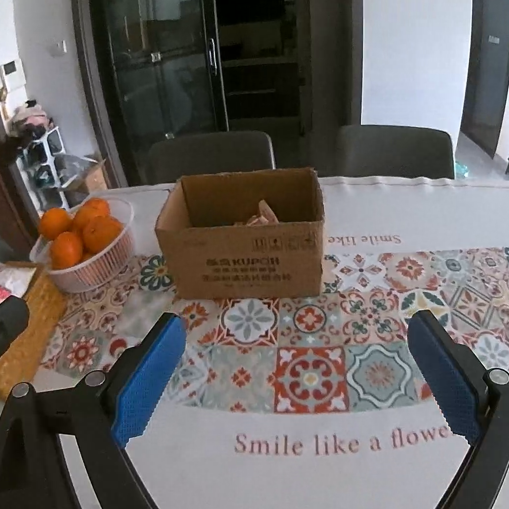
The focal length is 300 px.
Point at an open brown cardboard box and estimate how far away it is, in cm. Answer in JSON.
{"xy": [242, 237], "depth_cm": 38.8}
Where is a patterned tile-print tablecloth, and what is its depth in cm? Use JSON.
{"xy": [315, 364], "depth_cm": 37.8}
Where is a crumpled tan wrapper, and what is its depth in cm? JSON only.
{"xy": [262, 215], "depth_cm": 51.5}
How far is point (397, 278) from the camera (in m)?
0.494
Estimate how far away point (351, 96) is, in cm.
141.0
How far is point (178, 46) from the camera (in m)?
1.315
